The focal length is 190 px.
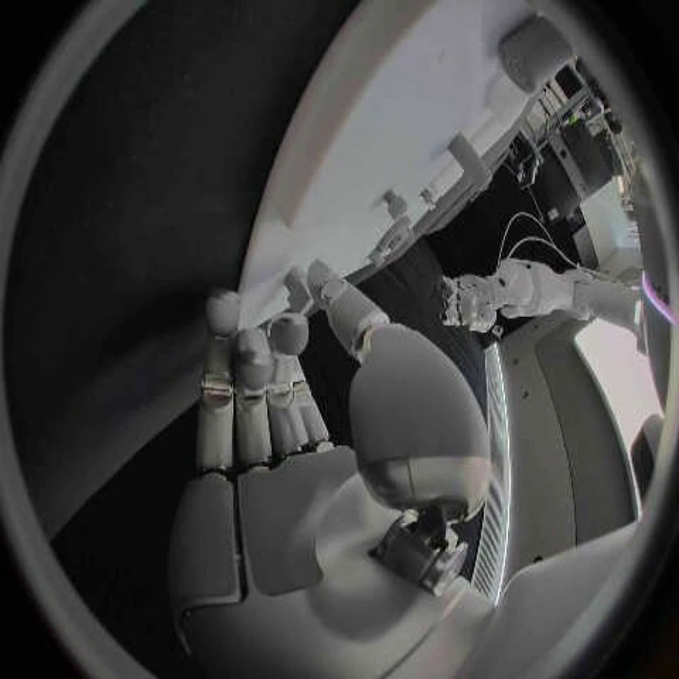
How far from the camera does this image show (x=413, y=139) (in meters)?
0.072

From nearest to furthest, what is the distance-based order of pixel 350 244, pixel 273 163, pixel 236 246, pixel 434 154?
pixel 273 163 < pixel 236 246 < pixel 434 154 < pixel 350 244

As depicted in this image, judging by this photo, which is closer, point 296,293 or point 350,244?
point 296,293

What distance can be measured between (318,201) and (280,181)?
0.017 m

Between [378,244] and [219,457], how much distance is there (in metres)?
0.277

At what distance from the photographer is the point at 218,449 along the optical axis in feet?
0.239

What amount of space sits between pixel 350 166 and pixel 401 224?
0.210 m

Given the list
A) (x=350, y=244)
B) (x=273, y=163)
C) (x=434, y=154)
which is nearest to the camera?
(x=273, y=163)

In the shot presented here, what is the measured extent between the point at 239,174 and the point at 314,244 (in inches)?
3.05

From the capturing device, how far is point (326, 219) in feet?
0.285

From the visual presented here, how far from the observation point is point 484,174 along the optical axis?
0.301 ft

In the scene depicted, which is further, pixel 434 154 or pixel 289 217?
pixel 434 154

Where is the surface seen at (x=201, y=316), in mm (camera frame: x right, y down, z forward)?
(-81, -11, 99)

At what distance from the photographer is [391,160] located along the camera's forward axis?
7.9 centimetres

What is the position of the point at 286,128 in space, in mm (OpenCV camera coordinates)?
(-18, -62, 52)

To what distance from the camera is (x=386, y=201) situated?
10.9 cm

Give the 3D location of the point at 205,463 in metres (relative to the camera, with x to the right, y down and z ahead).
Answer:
(-0.059, 0.046, 0.069)

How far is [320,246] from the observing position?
5.49 inches

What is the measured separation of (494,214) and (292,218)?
2799 mm

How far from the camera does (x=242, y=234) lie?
0.080 metres

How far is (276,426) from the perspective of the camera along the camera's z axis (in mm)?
98

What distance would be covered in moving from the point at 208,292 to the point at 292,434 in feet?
0.253

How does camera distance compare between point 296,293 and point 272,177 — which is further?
point 296,293
